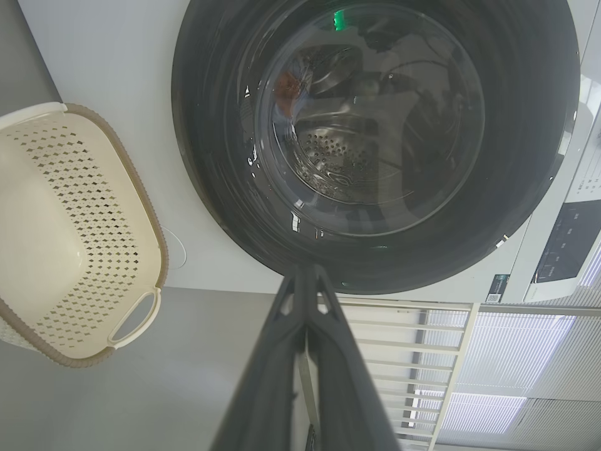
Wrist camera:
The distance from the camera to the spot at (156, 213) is 501 mm.
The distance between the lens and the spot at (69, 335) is 400 mm.
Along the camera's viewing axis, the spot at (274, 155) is 425 mm out.
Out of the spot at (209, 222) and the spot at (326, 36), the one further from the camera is the spot at (209, 222).
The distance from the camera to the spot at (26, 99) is 393 mm.
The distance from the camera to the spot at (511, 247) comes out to 410 mm.
